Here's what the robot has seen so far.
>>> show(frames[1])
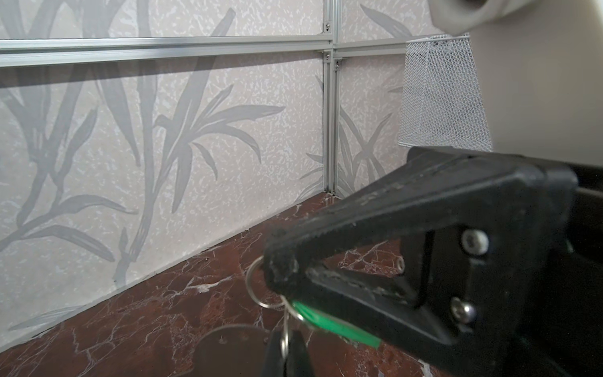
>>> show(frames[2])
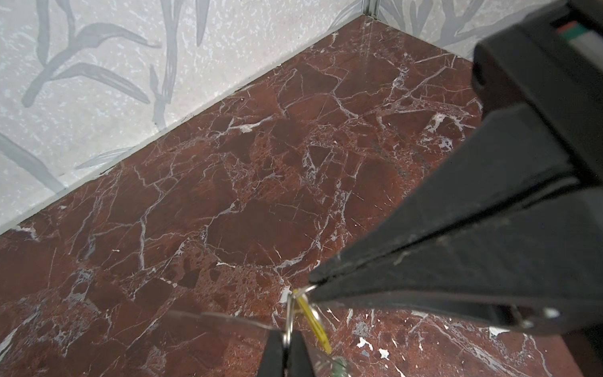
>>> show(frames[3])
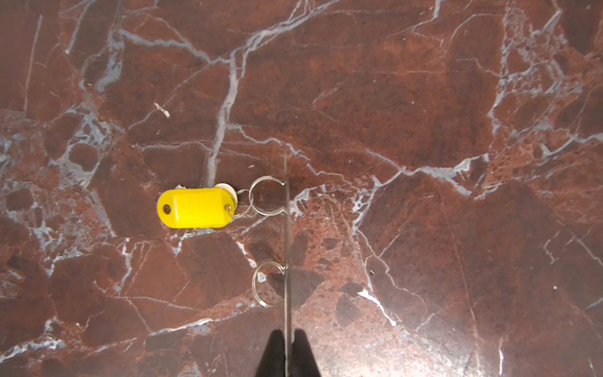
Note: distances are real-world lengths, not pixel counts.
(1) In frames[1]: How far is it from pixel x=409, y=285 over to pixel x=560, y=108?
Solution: 7.4 cm
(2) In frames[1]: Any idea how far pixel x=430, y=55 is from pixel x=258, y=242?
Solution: 50.2 cm
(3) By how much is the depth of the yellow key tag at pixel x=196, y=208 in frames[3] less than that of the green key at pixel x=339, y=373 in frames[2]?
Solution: 14.1 cm
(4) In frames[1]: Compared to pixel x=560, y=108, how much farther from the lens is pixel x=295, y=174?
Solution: 69.8 cm
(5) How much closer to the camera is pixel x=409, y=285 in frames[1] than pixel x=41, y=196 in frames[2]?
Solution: 33.0 cm
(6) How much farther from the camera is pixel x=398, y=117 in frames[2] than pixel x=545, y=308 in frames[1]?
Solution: 41.4 cm
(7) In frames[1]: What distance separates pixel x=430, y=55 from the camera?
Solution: 53.1 cm
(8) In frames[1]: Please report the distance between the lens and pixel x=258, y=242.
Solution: 61.5 cm
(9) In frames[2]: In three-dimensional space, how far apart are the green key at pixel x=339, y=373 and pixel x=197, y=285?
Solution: 19.8 cm
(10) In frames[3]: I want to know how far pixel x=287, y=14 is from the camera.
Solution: 15.6 cm
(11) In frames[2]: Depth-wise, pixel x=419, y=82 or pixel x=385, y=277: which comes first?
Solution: pixel x=385, y=277
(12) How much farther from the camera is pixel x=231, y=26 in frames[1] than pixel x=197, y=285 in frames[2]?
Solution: 20.1 cm
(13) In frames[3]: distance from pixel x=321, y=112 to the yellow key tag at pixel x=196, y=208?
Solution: 8.8 cm
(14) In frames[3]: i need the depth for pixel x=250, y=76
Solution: 15.8 cm
